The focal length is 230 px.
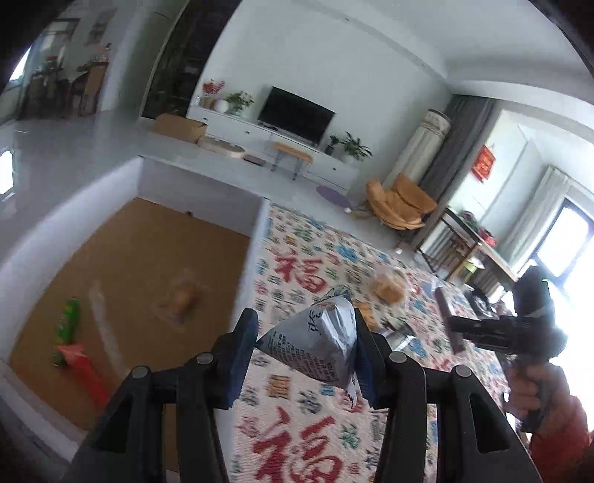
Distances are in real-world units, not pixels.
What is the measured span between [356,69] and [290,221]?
2800 mm

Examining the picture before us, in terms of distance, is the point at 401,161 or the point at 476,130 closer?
the point at 476,130

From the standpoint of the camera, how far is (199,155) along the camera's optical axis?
2.04 metres

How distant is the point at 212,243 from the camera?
41.8 centimetres

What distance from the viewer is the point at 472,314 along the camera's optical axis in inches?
30.28

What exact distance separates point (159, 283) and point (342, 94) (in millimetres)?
2988

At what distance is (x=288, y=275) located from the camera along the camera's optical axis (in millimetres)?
460

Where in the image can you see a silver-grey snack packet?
(316,346)

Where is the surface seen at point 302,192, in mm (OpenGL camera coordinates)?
(30, 673, -2374)

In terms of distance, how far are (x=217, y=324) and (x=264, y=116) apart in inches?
112.68

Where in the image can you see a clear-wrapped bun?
(182, 297)

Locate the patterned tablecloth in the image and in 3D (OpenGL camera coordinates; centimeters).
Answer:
[297,427], at (-0.3, -22.0, -23.3)

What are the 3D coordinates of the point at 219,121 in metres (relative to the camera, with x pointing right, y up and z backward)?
(-0.998, 1.655, -2.357)

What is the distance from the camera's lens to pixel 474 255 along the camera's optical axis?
184.7 cm

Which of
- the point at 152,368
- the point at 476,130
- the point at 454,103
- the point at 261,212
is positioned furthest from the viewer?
the point at 454,103

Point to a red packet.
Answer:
[83,366]

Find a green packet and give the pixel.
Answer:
(68, 320)

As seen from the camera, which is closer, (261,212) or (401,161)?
(261,212)

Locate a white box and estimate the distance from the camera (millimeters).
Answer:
(256, 238), 328 millimeters

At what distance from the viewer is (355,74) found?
216.2 centimetres

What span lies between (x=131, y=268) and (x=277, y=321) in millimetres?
251

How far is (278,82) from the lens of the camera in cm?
223.4

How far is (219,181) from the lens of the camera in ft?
1.35
